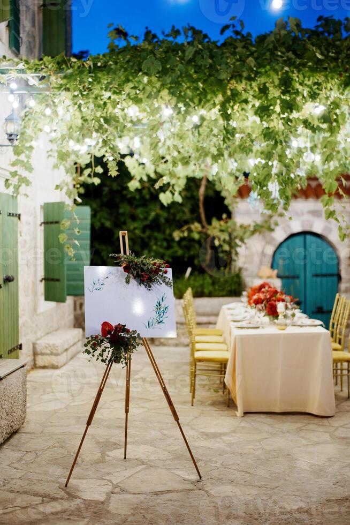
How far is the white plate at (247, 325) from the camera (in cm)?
539.5
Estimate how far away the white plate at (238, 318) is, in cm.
600.0
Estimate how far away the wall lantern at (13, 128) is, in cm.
510.2
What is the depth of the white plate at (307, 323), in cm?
554.7
